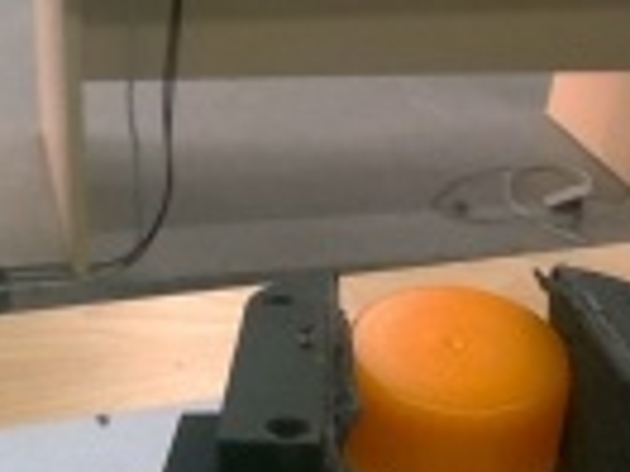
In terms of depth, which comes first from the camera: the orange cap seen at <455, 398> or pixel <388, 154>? orange cap seen at <455, 398>
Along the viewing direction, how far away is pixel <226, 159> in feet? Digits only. 7.0
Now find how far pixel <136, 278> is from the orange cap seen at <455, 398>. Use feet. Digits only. 5.4
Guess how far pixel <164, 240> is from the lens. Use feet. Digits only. 6.0
